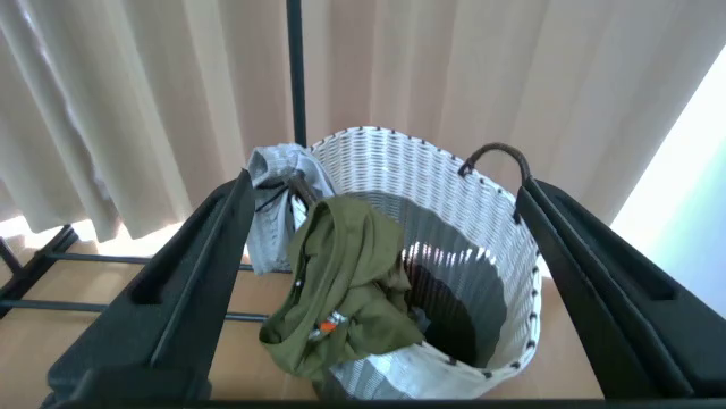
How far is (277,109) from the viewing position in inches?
32.81

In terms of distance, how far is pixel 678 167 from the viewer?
807mm

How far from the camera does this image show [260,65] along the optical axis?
30.32 inches

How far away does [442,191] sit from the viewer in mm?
695

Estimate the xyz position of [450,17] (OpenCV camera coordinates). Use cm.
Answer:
(18.0, -37.4, 72.7)

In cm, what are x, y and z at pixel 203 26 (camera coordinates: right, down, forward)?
(-30.6, -35.0, 71.3)

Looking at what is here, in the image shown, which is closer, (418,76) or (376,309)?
(376,309)

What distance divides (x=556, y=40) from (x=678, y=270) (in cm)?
57.7

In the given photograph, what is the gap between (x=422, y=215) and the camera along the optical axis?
0.77m

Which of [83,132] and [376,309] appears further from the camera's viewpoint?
[83,132]

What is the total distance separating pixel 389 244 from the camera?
41.0 cm

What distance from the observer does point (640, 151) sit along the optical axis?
0.85 metres

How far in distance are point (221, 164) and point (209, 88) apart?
19.2cm

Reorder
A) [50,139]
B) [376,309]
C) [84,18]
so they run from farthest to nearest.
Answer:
[50,139], [84,18], [376,309]

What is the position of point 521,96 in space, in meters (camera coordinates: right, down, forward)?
(0.370, -0.253, 0.843)

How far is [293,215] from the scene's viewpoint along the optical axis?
1.629 feet

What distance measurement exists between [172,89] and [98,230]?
1.606ft

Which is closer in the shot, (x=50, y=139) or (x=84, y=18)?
(x=84, y=18)

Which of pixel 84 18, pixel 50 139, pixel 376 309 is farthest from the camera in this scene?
pixel 50 139

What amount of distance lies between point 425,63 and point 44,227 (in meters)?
1.06

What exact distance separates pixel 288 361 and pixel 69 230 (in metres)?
0.96

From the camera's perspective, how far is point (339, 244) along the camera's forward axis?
377 mm

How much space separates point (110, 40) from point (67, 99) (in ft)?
0.60
